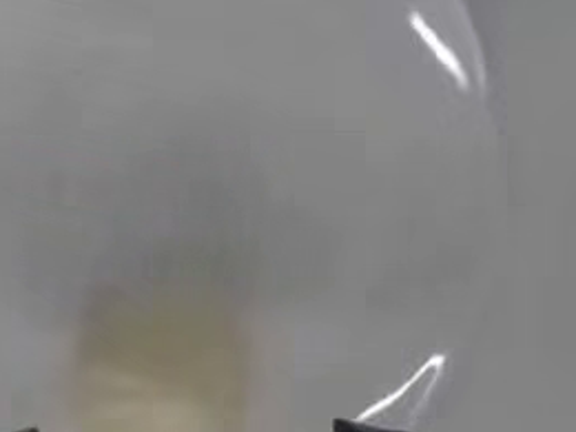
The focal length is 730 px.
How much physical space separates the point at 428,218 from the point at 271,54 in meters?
0.11

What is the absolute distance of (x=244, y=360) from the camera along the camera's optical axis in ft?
1.10

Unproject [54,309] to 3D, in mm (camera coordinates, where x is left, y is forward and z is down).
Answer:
(99, 298, 39)

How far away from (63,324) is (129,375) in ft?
0.12

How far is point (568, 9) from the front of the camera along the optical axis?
1.370ft

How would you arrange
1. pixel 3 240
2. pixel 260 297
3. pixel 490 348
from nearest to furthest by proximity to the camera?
pixel 3 240 → pixel 260 297 → pixel 490 348

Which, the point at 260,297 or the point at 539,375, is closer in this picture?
the point at 260,297

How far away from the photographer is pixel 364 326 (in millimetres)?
361

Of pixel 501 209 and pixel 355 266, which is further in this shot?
pixel 501 209

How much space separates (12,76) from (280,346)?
16.9 cm

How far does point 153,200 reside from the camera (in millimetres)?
317

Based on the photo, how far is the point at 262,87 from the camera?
1.110 ft

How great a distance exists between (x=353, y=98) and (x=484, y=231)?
93 mm

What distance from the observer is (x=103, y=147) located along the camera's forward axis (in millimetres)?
306

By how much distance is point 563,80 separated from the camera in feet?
1.37

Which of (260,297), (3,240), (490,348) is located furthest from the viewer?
(490,348)

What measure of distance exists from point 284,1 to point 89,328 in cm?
17.0

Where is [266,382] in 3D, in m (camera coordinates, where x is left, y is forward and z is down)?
(0.010, 0.340, 0.078)

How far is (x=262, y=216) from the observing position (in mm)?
339

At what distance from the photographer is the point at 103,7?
30.5 centimetres

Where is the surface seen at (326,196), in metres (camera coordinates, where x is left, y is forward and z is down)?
(-0.017, 0.352, -0.009)

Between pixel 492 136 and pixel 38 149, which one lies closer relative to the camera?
pixel 38 149

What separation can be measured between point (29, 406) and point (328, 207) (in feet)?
0.54
